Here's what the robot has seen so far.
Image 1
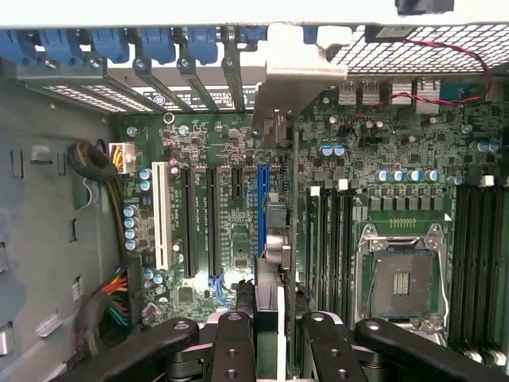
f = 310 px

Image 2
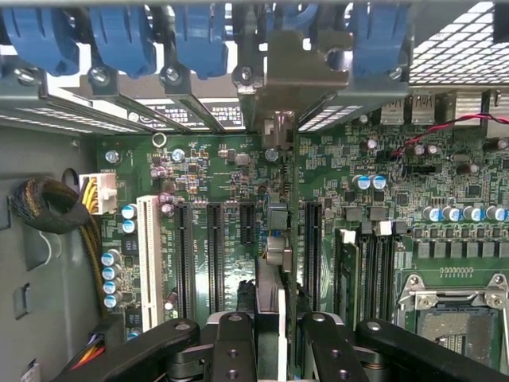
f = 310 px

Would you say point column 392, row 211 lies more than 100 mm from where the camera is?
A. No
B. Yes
B

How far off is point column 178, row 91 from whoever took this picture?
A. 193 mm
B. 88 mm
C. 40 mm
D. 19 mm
B

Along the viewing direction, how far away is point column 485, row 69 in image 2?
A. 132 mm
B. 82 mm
A

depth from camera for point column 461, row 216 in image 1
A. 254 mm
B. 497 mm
A

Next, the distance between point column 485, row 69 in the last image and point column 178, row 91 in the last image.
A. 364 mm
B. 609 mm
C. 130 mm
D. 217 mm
C

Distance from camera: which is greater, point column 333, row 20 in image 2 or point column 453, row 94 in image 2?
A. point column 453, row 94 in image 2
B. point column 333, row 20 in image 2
A

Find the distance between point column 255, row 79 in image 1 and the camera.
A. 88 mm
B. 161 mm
B

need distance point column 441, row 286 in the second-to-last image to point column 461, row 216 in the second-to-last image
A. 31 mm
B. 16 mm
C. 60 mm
C

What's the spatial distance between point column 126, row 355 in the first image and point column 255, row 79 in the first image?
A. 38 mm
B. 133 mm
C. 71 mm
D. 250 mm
B

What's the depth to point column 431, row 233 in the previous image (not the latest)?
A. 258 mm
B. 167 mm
A

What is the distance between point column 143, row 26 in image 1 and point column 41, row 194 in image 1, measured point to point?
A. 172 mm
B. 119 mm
B

